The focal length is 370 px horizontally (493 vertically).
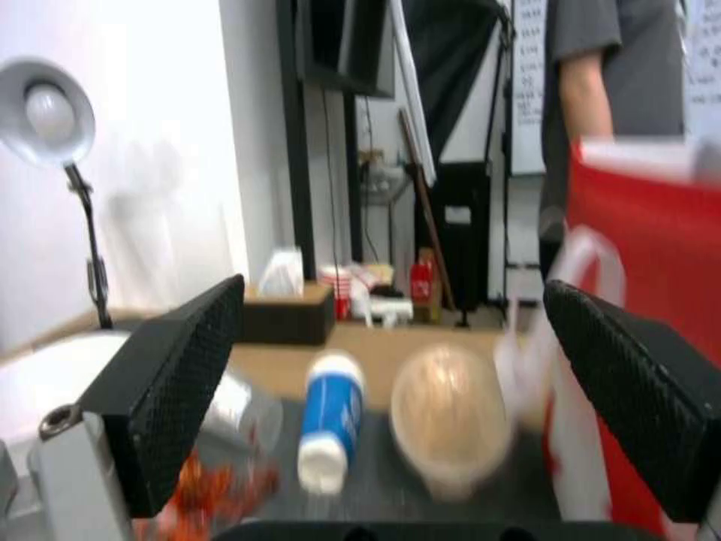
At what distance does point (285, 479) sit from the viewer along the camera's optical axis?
45.0 cm

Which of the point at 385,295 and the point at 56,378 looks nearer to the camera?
the point at 56,378

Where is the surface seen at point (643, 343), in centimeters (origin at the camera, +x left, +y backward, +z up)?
(-6.5, -8.3, -1.2)

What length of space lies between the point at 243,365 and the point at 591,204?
62.8cm

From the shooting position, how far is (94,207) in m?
0.939

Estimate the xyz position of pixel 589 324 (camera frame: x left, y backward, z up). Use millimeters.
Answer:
(-62, -99, -11)

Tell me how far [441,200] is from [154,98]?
2.112 meters

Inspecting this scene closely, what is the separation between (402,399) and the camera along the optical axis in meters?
0.474

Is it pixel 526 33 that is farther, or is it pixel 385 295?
pixel 526 33

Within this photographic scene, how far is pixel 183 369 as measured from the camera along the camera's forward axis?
0.084 metres

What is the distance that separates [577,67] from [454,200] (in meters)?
1.818

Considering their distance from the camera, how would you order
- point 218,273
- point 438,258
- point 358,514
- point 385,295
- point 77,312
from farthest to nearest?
point 438,258, point 385,295, point 77,312, point 218,273, point 358,514

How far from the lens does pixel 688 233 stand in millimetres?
162

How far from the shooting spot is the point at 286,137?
891mm

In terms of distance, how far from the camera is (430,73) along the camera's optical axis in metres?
1.162

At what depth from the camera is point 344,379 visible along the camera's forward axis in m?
0.493

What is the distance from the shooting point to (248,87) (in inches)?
33.00

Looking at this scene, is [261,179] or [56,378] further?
[261,179]

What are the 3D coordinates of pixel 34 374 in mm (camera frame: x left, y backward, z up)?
(508, -563, -119)

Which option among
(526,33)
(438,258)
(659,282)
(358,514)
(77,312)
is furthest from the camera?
(438,258)

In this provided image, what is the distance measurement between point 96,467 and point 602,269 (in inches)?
9.46

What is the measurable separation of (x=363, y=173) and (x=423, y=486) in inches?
60.69

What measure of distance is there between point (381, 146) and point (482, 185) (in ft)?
2.420
